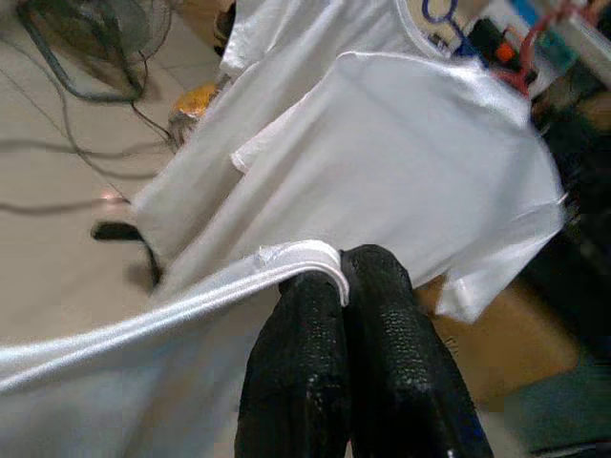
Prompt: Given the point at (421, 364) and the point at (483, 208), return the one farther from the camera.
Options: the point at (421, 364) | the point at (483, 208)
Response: the point at (483, 208)

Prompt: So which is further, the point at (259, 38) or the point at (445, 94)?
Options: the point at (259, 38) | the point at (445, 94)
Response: the point at (259, 38)

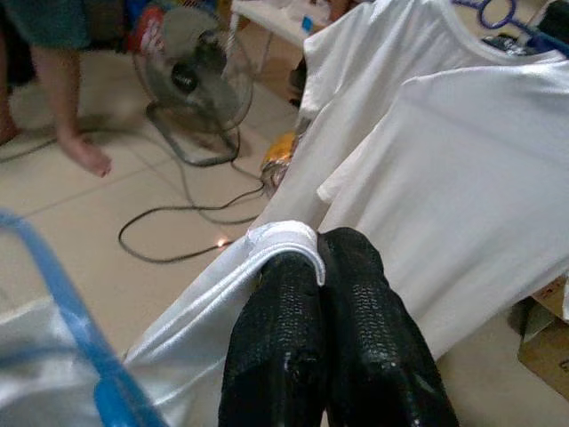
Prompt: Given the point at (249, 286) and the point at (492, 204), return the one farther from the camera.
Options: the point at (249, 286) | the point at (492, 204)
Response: the point at (492, 204)

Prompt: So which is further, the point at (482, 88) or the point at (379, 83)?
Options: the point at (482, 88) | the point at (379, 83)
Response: the point at (379, 83)

